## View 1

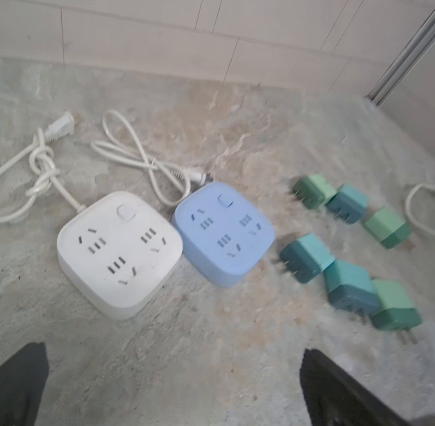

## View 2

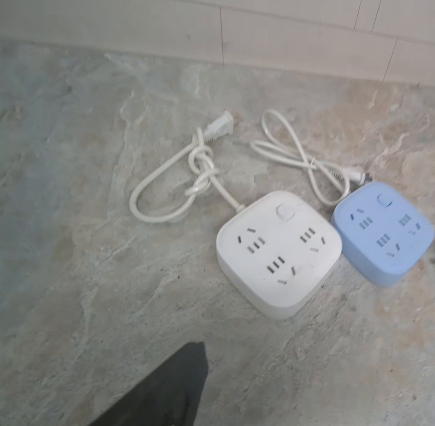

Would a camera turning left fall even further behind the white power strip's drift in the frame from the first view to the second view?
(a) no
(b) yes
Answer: (b) yes
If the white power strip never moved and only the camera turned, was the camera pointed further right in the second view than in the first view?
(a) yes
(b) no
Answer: (b) no
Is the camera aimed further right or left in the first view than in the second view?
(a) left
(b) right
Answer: (b) right
